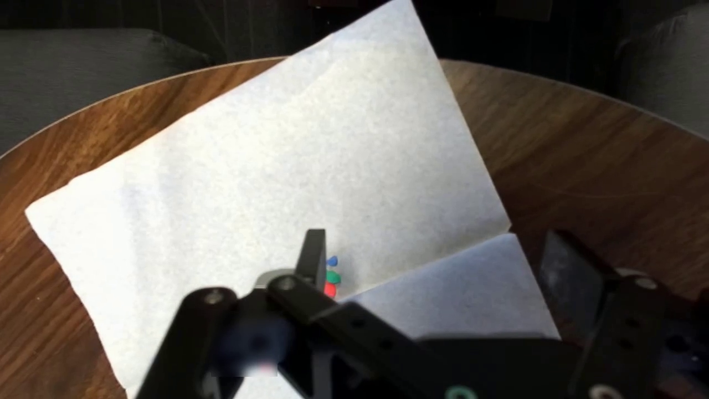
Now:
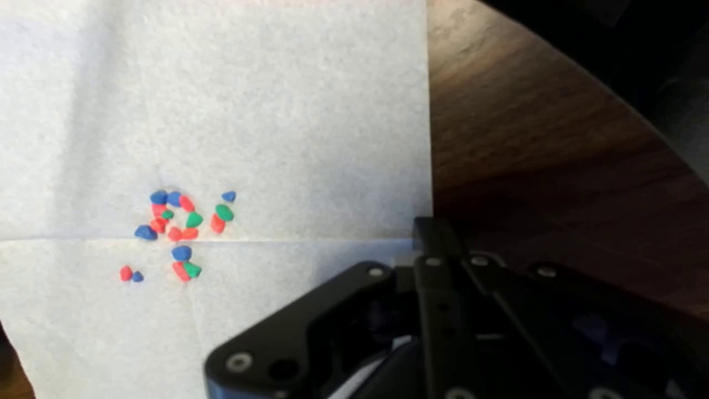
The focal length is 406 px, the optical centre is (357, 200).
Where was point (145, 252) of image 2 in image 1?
hidden
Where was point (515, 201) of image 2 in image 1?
[520, 187]
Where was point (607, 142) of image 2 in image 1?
[567, 116]
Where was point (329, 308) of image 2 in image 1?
on the gripper
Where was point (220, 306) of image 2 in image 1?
hidden
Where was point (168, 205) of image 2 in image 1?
hidden
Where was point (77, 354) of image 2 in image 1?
out of view
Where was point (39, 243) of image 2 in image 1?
hidden
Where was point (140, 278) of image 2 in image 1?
hidden
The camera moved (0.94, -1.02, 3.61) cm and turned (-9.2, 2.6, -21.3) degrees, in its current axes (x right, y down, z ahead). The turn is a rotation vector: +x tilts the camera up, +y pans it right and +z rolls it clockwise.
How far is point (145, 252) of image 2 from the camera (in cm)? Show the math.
Same point in image 1: hidden, so can't triangulate
Estimated depth ≈ 20.3 cm
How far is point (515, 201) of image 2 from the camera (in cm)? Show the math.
Same point in image 1: (520, 187)
Lens distortion: small
With the camera's turn undone = (520, 187) rotated by (9.2, -2.6, 21.3) degrees = (506, 180)
Disparity in y = 180 − 201 = -21 px
Pixels from centre = 180 − 200 = -20 px
Depth = (focal length × move down − pixels from centre × move ahead) / disparity = (406 × (-1.02) − (-20) × 3.61) / (-21) = (-414.12 − (-72.2)) / (-21) = -341.92 / (-21) = 16.3 cm
